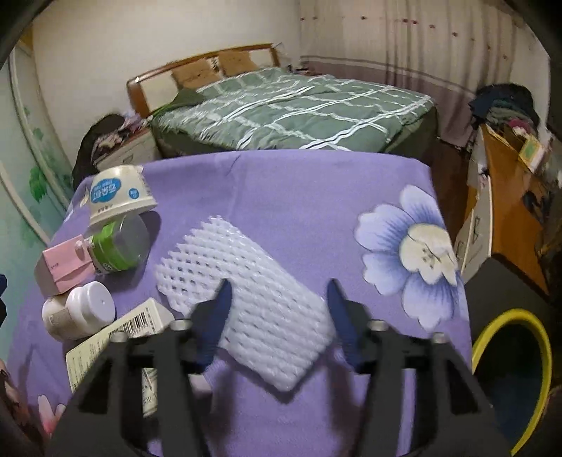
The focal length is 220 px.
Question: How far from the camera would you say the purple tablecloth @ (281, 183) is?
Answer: 22.4 centimetres

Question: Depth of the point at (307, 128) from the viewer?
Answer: 73.6 centimetres

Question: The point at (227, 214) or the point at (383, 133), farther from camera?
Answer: the point at (383, 133)

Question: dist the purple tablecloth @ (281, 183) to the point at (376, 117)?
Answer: 85.7 centimetres

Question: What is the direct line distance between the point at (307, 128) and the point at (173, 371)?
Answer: 81.6 centimetres

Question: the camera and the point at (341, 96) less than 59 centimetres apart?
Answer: no

